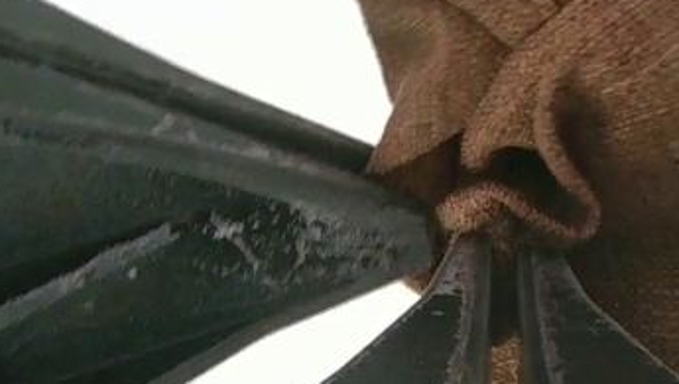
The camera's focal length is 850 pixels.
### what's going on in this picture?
a gripper's two dark jaws are at a bunched-up fold of brown woven cloth, with a big dark, scuffed, ridged piece coming in from the left against a bright white background.

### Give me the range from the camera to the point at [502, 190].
122 mm

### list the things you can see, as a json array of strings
["brown woven cloth", "dark gripper jaws", "dark scuffed ridged piece"]

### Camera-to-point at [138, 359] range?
131 mm

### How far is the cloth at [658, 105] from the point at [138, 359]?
82 mm

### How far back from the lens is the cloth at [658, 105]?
107 mm

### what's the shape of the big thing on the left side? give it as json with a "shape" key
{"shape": "long and ridged, tapering toward the right"}

